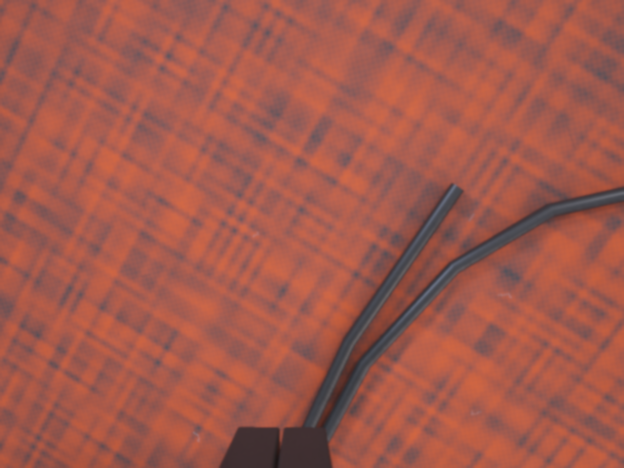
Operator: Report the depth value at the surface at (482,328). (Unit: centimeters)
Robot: Approximately 14.3 cm.
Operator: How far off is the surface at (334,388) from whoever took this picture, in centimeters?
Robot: Approximately 14.9 cm.
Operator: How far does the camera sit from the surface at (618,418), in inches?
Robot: Approximately 5.6 in.
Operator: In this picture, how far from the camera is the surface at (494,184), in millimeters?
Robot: Approximately 137 mm.
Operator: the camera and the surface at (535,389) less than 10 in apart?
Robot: Yes.
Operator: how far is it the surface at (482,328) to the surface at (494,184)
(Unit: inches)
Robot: Approximately 1.7 in.
